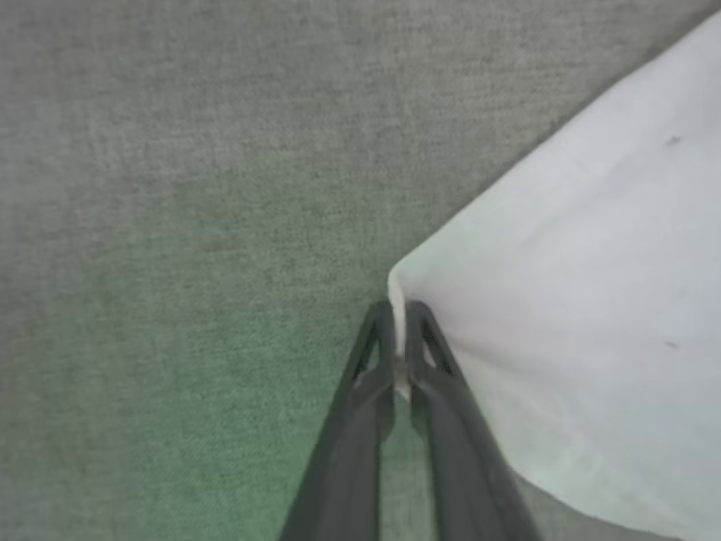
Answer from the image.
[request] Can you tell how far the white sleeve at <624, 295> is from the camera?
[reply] Roughly 10.3 centimeters.
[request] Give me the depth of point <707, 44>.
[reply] Roughly 9.4 centimeters.
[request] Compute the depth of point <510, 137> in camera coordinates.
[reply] Roughly 10.4 centimeters.
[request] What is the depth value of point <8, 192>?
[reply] Roughly 11.3 centimeters.
